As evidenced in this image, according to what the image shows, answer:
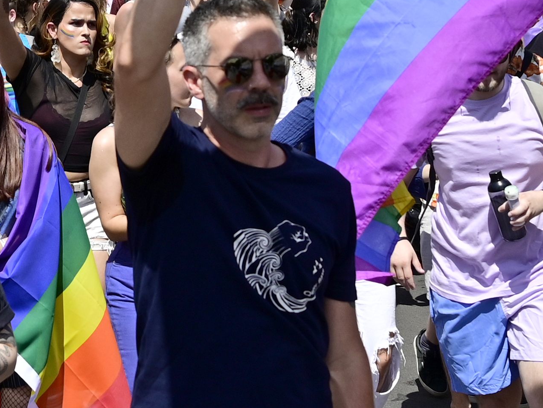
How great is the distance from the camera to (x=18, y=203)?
15.9 feet

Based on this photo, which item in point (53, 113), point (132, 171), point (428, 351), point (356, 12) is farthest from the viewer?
point (428, 351)

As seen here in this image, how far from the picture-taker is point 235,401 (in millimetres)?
2838

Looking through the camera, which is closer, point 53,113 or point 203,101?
point 203,101

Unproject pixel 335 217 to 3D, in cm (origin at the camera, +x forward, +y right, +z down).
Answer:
(299, 13, 3)

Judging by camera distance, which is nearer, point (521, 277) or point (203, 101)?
point (203, 101)

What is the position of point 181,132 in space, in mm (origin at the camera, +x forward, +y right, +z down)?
(2871, -185, -147)

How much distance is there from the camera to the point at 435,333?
676cm

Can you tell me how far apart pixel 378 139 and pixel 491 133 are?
38.8 inches

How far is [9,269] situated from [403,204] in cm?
149

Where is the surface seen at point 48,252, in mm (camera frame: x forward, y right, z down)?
(4871, -784, 172)

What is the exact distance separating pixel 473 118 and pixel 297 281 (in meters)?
2.45

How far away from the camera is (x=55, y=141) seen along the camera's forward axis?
19.0 feet

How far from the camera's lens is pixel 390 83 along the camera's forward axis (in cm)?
436

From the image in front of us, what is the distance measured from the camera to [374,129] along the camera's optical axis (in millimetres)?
4316

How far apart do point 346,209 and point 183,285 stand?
1.36 feet

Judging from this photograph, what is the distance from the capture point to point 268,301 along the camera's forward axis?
9.41ft

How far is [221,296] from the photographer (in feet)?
9.34

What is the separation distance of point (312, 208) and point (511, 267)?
241 centimetres

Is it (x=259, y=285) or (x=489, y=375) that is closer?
(x=259, y=285)

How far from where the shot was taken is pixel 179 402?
287 centimetres

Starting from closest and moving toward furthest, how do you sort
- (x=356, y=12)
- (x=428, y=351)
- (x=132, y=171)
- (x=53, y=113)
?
(x=132, y=171) → (x=356, y=12) → (x=53, y=113) → (x=428, y=351)

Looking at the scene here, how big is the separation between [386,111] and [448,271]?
3.90 ft
